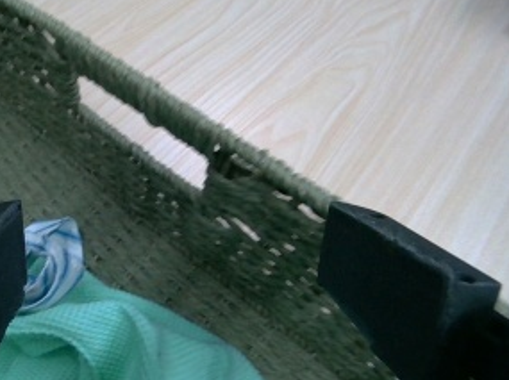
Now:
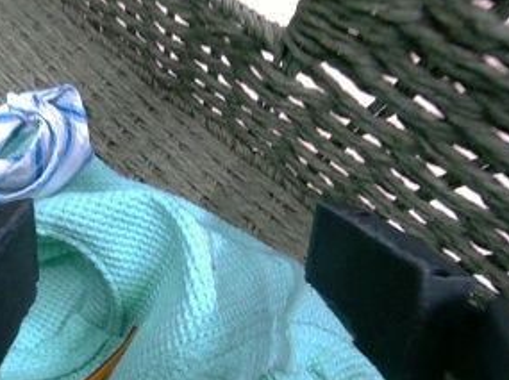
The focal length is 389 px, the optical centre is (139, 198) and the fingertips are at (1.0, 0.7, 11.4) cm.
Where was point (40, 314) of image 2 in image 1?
out of view
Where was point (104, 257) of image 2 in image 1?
[89, 349]
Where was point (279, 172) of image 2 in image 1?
[225, 277]
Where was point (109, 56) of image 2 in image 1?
[98, 191]
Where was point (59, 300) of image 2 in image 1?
out of view
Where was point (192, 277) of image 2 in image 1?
[144, 361]
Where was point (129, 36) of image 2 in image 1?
[111, 177]
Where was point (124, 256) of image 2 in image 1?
[103, 347]
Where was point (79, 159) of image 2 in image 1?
[73, 278]
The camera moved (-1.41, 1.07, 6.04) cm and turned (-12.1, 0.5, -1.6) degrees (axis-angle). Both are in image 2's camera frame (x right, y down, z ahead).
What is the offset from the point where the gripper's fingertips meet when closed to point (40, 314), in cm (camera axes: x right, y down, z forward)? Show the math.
In image 1: out of view, so can't triangulate
Estimated depth: about 13.5 cm
Right of the camera = (x - centre x) * depth / focal length = (40 - 139) * 13.5 / 389 = -3.4 cm
Down from the camera = (y - centre y) * depth / focal length = (314 - 198) * 13.5 / 389 = 4.0 cm
From the fingertips = (right, down, depth) - fingertips = (-3.4, 4.0, 13.5) - (1.0, 0.7, 11.4) = (-4.4, 3.3, 2.1) cm
Would the fingertips close on that exact spot? no
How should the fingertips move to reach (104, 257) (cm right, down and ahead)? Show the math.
In image 1: (89, 349)
Lens distortion: small
With the camera's turn undone = (89, 349) rotated by (12.1, -0.5, 1.6) degrees = (86, 259)
Parallax in x = 86 - 104 = -18 px
Pixels from centre = 86 - 139 = -53 px
Depth = (focal length * move right - pixels from centre * move ahead) / parallax = (389 * (-1.41) - (-53) * 6.04) / (-18) = (-548.49 - (-320.12)) / (-18) = -228.37 / (-18) = 12.7 cm
Right of the camera = (x - centre x) * depth / focal length = (104 - 139) * 12.7 / 389 = -1.1 cm
Down from the camera = (y - centre y) * depth / focal length = (257 - 198) * 12.7 / 389 = 1.9 cm
From the fingertips = (right, down, depth) - fingertips = (-1.1, 1.9, 12.7) - (1.0, 0.7, 11.4) = (-2.1, 1.2, 1.3) cm
Would the fingertips close on that exact spot? maybe
